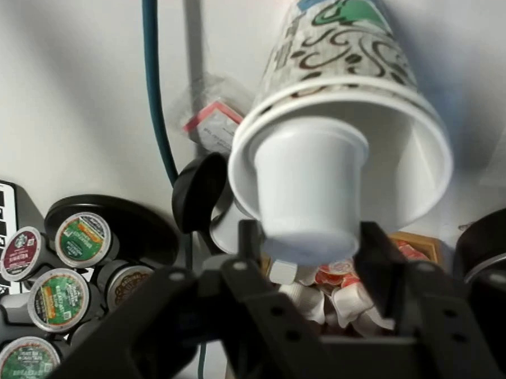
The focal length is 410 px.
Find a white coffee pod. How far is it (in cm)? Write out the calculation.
Location: (309, 185)
Edges: (299, 265), (314, 117)
Span in the image = sqrt((314 - 299)^2 + (265 - 117)^2) = 149 px
Physical span: about 5.8 cm
Distance = focal length * physical span / span in the image = 410 * 5.8 / 149 = 16.0 cm
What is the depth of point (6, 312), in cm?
34.2
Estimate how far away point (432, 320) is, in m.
0.097
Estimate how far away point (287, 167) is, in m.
0.155
